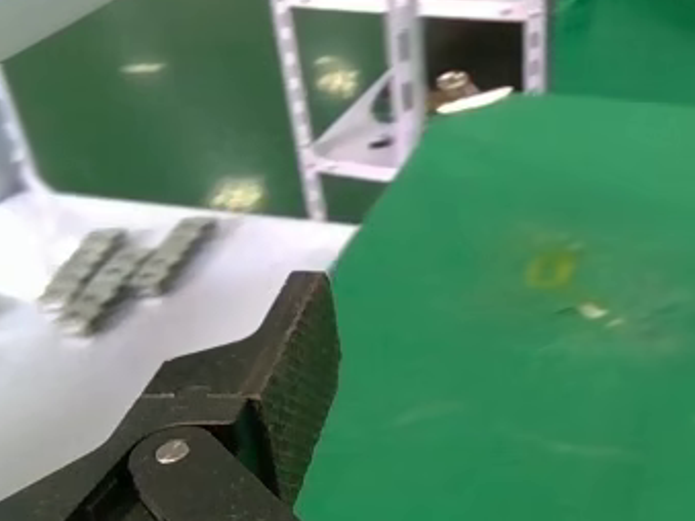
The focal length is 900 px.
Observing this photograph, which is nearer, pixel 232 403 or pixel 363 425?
pixel 232 403

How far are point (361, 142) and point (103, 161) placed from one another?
1050mm

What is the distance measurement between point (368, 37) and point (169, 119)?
723 mm

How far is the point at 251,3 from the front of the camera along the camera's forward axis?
11.186 feet

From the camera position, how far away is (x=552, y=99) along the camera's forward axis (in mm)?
835

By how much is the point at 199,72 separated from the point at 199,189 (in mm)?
715

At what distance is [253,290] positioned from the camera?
2.678 feet

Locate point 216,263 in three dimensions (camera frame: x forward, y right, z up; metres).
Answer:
(0.857, -0.113, -0.002)

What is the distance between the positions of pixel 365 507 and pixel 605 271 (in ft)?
0.823

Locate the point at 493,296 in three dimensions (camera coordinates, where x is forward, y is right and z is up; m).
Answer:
(0.604, 0.100, -0.024)

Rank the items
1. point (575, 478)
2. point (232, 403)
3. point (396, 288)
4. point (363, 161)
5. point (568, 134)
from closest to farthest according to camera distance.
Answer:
1. point (232, 403)
2. point (575, 478)
3. point (396, 288)
4. point (568, 134)
5. point (363, 161)

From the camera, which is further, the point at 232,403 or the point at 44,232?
the point at 44,232

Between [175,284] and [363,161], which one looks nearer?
[175,284]

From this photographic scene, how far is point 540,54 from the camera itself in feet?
4.788

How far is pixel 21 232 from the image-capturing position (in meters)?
0.929

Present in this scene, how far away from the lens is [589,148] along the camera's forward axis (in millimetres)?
752

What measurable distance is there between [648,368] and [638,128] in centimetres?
31.9

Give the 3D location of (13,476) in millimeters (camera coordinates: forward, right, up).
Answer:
(674, -219, -146)

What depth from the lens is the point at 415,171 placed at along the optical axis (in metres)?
0.744

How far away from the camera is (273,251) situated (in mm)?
860

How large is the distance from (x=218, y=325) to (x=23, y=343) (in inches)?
5.95

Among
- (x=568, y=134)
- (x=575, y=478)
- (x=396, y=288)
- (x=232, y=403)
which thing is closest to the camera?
(x=232, y=403)

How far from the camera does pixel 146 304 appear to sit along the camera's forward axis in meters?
0.814
